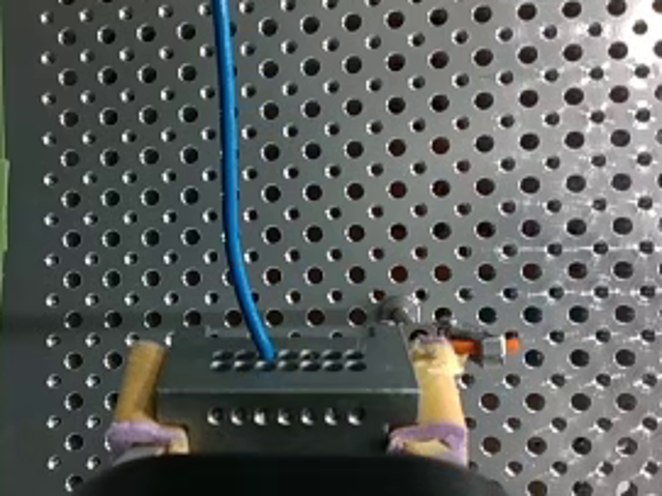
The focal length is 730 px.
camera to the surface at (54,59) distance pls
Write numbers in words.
Fourteen inches

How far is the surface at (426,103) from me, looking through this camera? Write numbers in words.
Fourteen inches

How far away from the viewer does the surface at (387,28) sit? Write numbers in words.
Fourteen inches

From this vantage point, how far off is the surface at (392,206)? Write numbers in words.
Thirteen inches

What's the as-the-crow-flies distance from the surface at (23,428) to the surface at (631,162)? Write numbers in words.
Twelve inches

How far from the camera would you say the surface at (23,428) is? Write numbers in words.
Fourteen inches

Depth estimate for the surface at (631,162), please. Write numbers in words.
Thirteen inches

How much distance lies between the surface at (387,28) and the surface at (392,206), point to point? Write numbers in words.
Three inches

